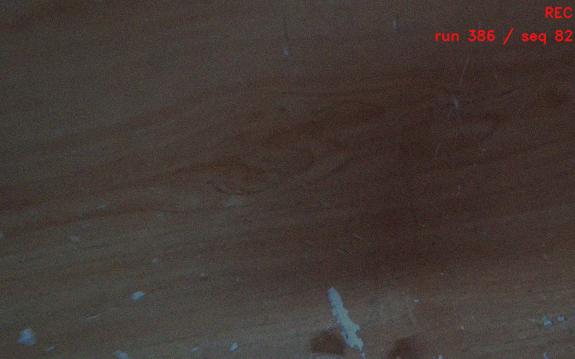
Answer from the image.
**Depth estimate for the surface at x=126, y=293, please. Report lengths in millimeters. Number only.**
176

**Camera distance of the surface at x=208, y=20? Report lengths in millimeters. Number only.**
185

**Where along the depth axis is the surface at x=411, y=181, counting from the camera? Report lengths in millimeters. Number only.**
163

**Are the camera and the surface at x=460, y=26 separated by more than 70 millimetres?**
yes

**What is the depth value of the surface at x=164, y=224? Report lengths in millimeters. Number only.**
177

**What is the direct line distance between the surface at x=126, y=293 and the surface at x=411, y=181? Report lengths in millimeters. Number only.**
136

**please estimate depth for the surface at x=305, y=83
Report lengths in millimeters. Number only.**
175

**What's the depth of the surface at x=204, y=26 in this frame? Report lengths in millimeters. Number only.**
185

